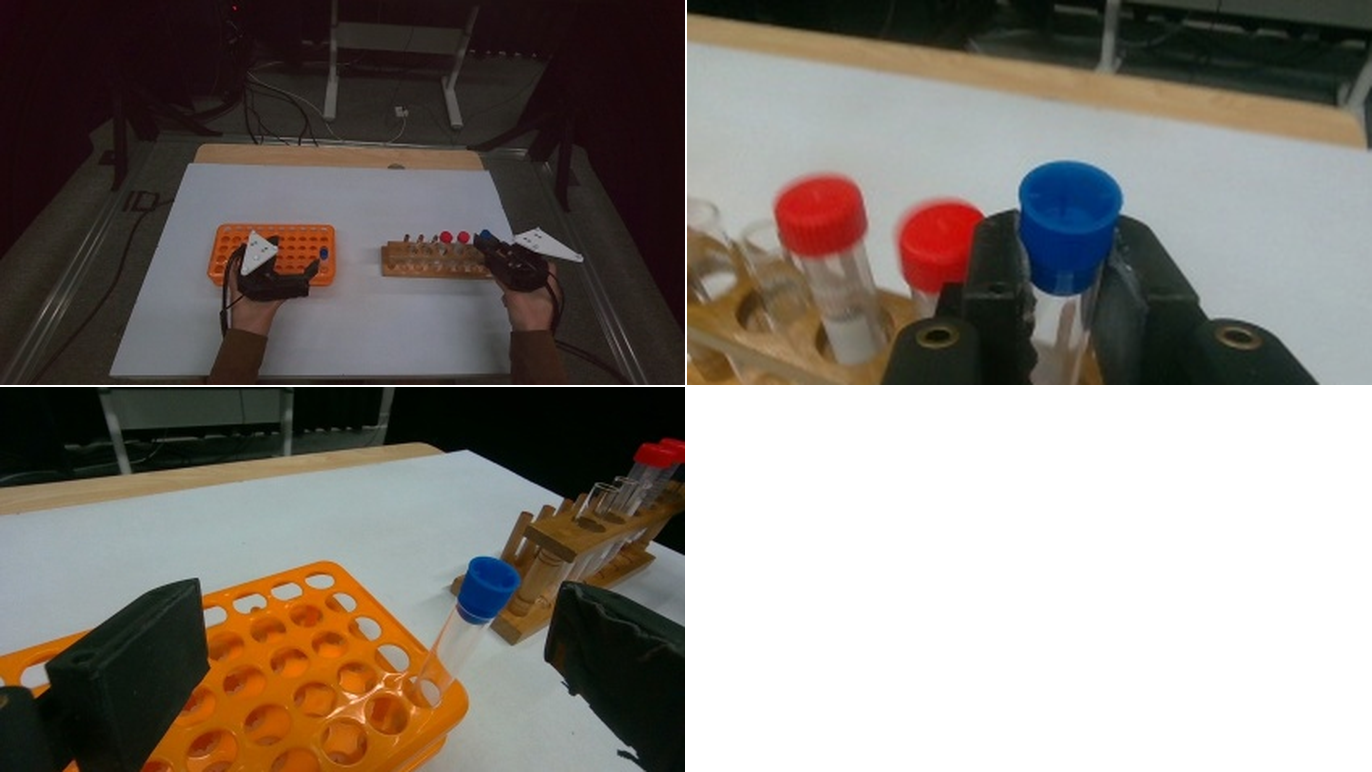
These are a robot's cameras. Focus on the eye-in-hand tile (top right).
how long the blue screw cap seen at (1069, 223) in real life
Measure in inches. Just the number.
0.9
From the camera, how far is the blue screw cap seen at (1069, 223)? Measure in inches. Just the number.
3.1
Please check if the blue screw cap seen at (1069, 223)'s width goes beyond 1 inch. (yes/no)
No
